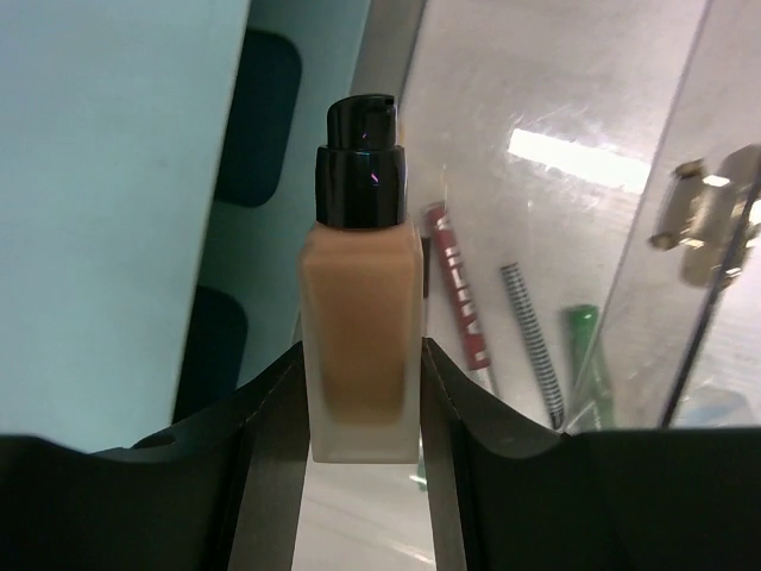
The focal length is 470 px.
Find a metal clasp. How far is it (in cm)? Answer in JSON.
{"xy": [714, 220], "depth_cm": 23.0}
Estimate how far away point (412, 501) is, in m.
0.287
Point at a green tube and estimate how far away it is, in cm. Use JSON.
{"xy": [584, 351], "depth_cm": 25.1}
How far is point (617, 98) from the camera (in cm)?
23.4
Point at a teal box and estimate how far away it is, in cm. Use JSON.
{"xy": [107, 202], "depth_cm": 13.1}
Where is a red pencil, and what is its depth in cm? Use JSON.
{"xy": [458, 286], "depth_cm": 26.0}
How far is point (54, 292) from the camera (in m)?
0.139
